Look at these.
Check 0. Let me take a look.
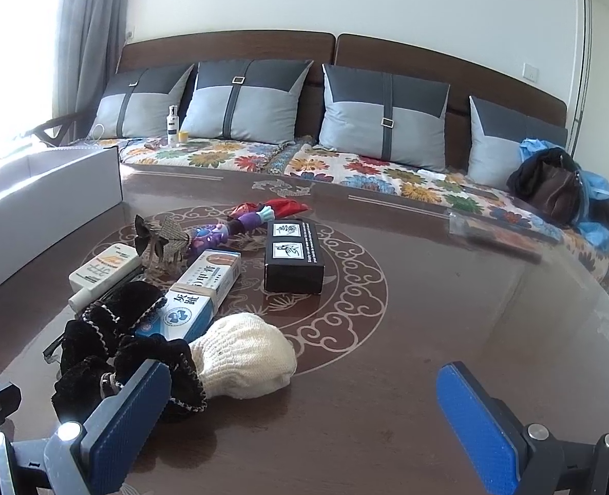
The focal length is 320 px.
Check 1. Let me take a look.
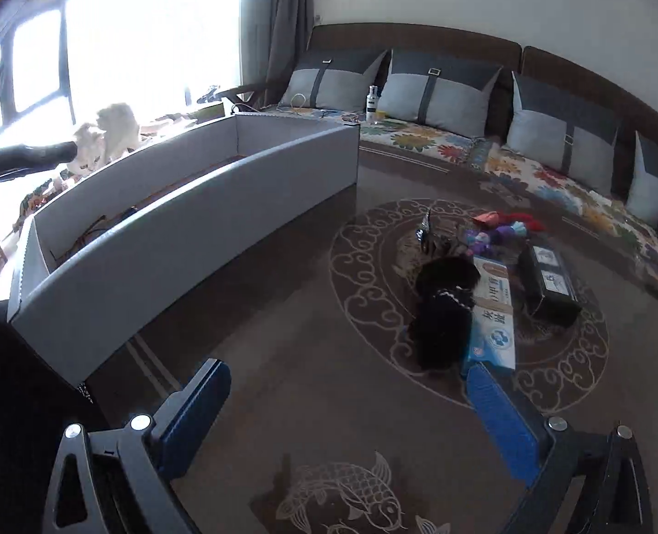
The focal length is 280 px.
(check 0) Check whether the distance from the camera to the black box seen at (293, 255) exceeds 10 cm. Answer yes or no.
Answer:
Yes.
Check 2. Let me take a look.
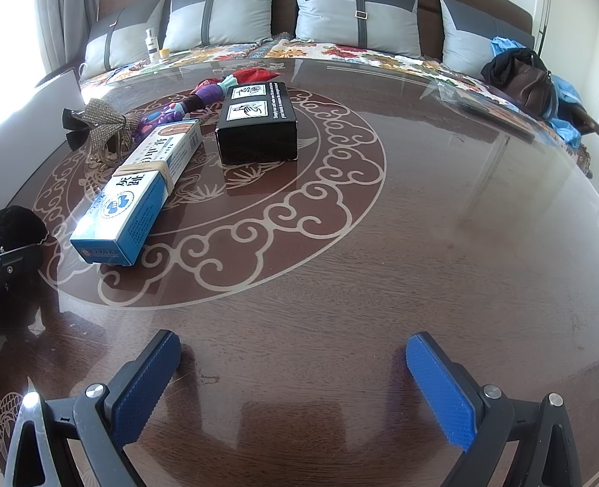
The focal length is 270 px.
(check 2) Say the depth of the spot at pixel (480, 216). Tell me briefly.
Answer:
Close to 16.7 cm.
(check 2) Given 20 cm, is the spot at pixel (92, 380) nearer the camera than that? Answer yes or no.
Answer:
Yes.
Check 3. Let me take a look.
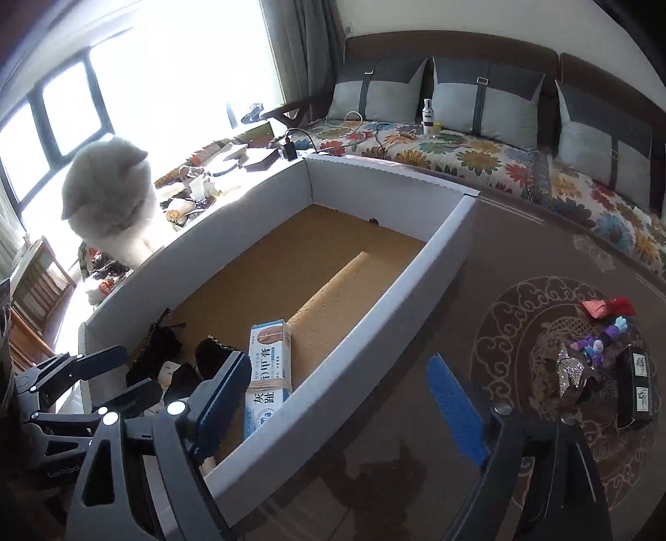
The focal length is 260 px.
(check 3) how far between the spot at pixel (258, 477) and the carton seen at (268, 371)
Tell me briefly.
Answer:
Roughly 10.7 cm.
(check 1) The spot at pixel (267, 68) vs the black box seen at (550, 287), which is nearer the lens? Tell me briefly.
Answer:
Going with the black box seen at (550, 287).
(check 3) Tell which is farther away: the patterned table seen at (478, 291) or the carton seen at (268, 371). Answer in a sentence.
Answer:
The patterned table is further.
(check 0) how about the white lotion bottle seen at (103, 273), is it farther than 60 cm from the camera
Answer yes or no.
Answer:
No.
